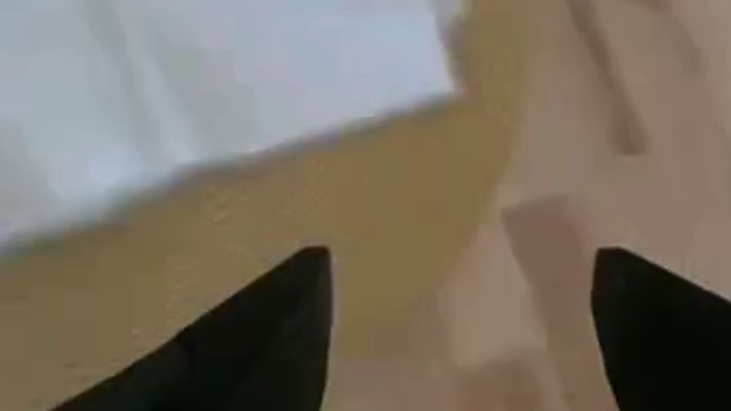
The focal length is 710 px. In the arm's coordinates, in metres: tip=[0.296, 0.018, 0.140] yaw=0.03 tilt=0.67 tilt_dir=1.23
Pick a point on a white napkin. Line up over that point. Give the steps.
White napkin: pixel (11, 50)
Going straight down, the gripper lands at: (317, 317)
Gap right in the picture ≈ -0.111 m
Gap up in the picture ≈ 0.088 m
Picture right, in the arm's axes = (cos(yaw), sin(yaw)) = (cos(0.03), sin(0.03)) = (1.000, 0.030)
Picture up, in the arm's axes = (-sin(yaw), cos(yaw)) = (-0.030, 1.000)
Move = gap right × picture right + gap up × picture up = -0.111 × (1.000, 0.030) + 0.088 × (-0.030, 1.000) = (-0.114, 0.085) m
Goal = tip + move = (0.296, 0.018) + (-0.114, 0.085) = (0.182, 0.103) m
Length of the move = √((-0.114)² + 0.085²) = 0.142 m
Lined up to begin with (within 0.02 m)? 0.142 ≥ 0.02, so no
